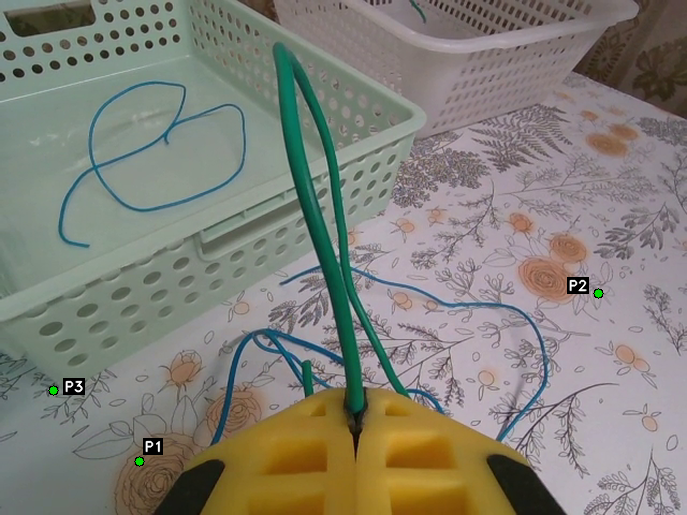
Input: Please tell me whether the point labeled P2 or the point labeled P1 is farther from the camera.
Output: The point labeled P2, by depth.
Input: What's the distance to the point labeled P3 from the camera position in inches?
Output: About 8.3 in from the camera.
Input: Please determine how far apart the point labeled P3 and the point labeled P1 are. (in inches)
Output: roughly 2.5 in
